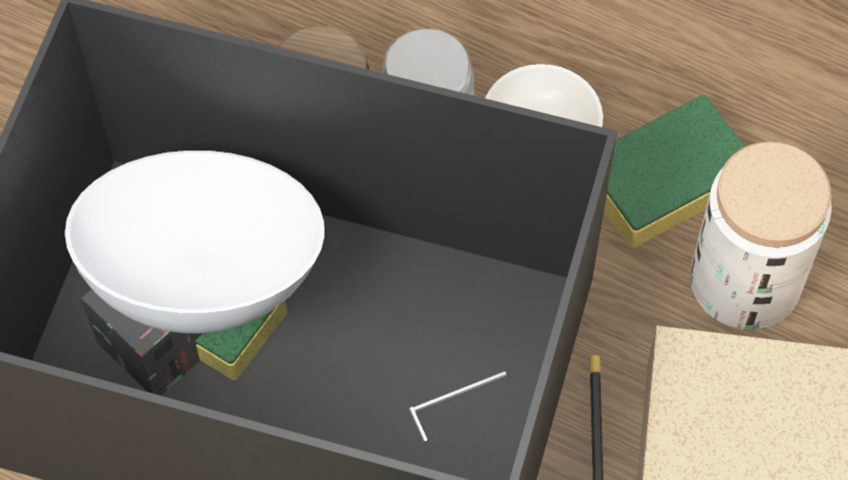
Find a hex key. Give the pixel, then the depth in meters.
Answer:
(445, 397), 1.422 meters

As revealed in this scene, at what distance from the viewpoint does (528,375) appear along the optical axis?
1.433m

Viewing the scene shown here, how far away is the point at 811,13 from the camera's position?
1.577m

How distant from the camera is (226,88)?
4.471 feet

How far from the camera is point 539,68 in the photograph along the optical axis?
152.9 cm

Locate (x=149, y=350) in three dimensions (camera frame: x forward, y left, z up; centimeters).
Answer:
(135.8, 18.8, -7.6)

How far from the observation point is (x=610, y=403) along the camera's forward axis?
1.426 m

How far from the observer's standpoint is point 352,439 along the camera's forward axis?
1.411 m

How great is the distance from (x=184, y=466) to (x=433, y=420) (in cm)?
21.1

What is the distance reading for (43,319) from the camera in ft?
4.729

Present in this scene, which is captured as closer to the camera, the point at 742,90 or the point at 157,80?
the point at 157,80

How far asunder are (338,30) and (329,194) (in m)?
0.123

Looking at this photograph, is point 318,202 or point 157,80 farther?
point 318,202

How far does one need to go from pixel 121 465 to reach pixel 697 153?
48.6 cm

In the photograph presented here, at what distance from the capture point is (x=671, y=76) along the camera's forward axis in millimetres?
1551

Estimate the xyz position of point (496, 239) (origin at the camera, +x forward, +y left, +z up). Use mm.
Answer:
(1446, -53, 0)

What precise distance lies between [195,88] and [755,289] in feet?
1.360

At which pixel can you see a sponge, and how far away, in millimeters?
[667, 170], 1473 millimeters

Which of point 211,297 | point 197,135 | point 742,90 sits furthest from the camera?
point 742,90
